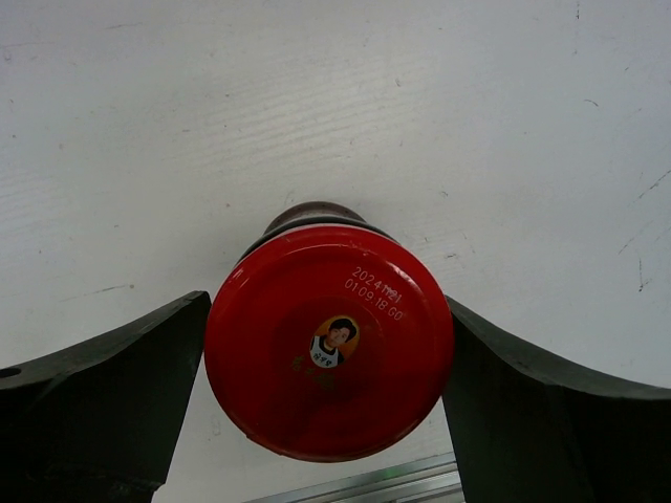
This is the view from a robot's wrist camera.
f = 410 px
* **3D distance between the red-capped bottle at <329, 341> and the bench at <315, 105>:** 6.2 in
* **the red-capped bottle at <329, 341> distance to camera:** 4.1 in
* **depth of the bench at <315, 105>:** 8.7 in
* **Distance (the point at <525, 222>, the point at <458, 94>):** 3.3 in
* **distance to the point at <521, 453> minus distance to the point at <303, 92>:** -5.6 in
